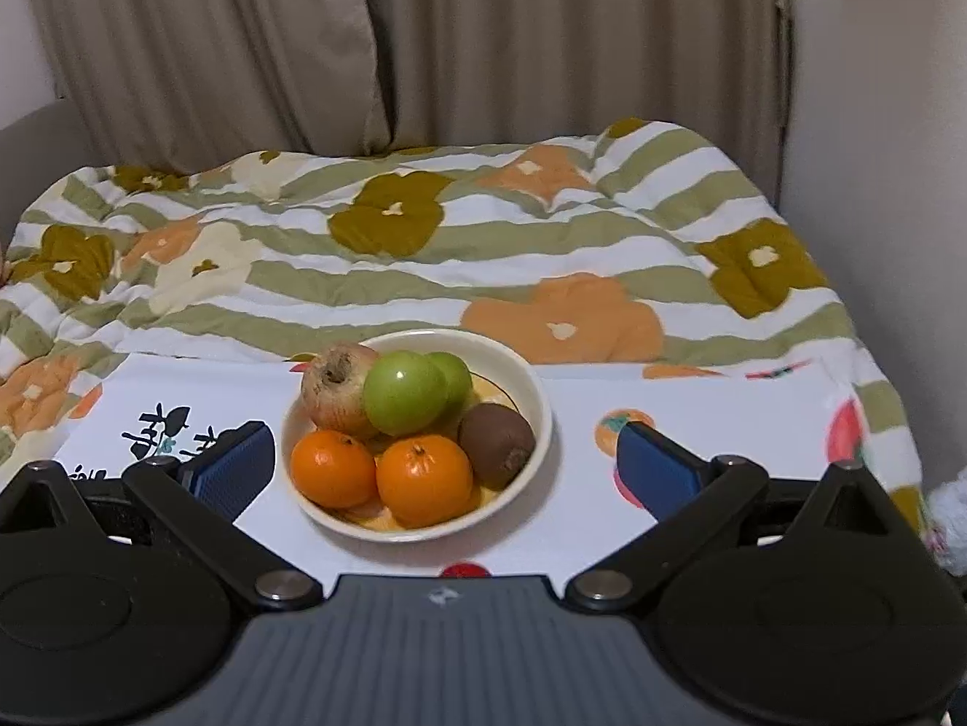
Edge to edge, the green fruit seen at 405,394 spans 2 inches.
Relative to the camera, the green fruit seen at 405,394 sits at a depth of 13 inches.
